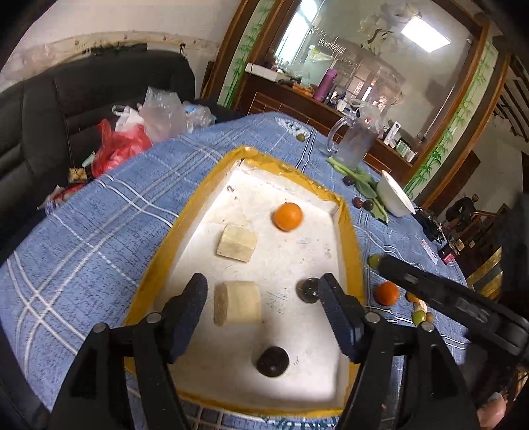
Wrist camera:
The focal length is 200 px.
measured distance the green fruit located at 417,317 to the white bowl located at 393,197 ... 298 mm
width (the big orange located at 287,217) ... 37 mm
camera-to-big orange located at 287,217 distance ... 247 mm
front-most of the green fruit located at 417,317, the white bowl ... the green fruit
